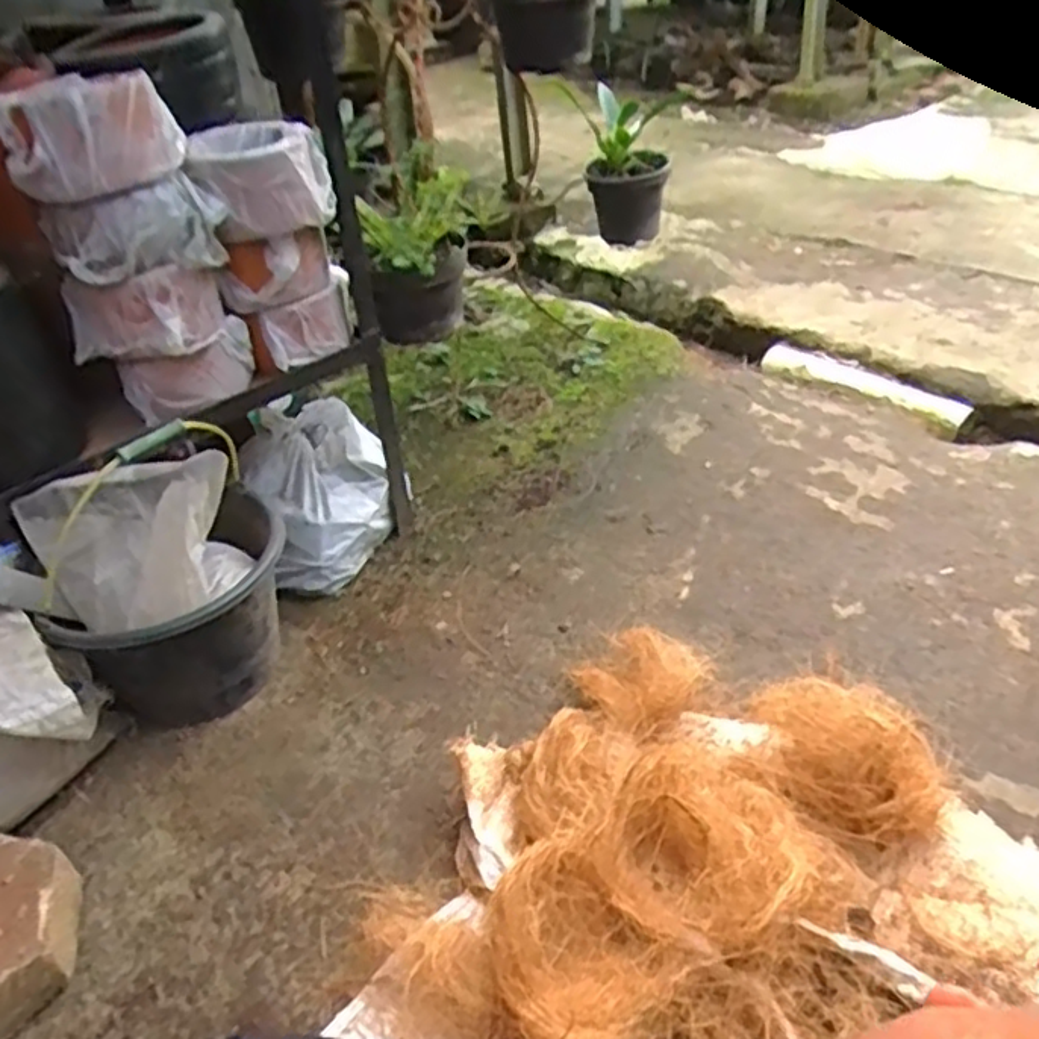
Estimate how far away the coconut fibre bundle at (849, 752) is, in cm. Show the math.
Endpoints: (767, 684), (930, 833)
Actual size ~ 23.0 cm
Size in the image = sqrt((930 - 767)**2 + (833 - 684)**2) = 221 px
Focal length ~ 850 px
Depth = focal length * actual size / size in the image = 850 * 23.0 / 221 = 88.5 cm
